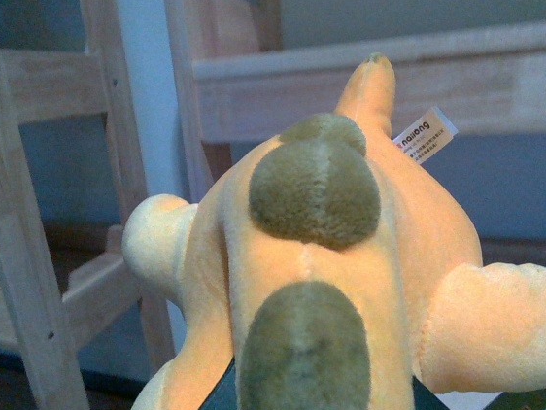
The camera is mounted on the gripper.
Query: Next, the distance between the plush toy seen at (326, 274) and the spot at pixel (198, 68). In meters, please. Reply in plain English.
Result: In the real scene, the plush toy seen at (326, 274) and the spot at pixel (198, 68) are separated by 0.335 meters, point to point.
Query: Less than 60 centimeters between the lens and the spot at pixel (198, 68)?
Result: yep
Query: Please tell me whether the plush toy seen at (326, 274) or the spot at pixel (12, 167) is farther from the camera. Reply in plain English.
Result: In terms of distance to the camera, between the plush toy seen at (326, 274) and the spot at pixel (12, 167) the larger belongs to the spot at pixel (12, 167).
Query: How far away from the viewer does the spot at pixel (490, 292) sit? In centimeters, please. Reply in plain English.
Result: The z-distance from the camera to the spot at pixel (490, 292) is 12.2 centimeters.
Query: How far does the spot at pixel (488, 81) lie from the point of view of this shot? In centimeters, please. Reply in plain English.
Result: The spot at pixel (488, 81) is at a depth of 29.6 centimeters.
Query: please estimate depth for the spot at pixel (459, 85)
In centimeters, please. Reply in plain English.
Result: From the viewpoint of this photo, the spot at pixel (459, 85) is 30.3 centimeters away.
